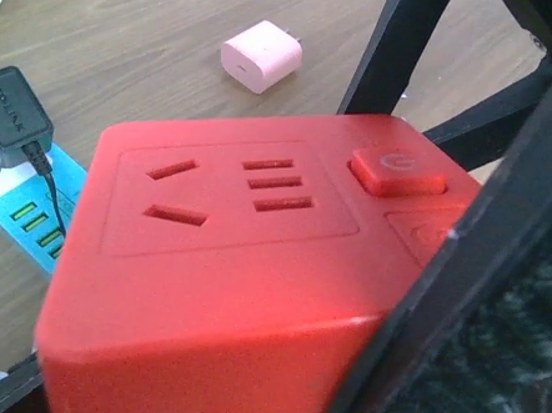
Q: What three-part shift, in the hand's frame, reaches the orange power strip at pixel (242, 251)?
(A) 9 millimeters to the left / 43 millimeters up / 24 millimeters back
(B) 9 millimeters to the left / 43 millimeters down / 24 millimeters back
A: A
Q: Suppose you drive the end effector forward by 280 millimeters. Would you still come up short of the teal power strip at pixel (11, 195)?
(A) Yes
(B) No
A: B
Q: Tell me whether the teal power strip at pixel (11, 195) is left or right of the end effector.
(A) left
(B) right
A: A
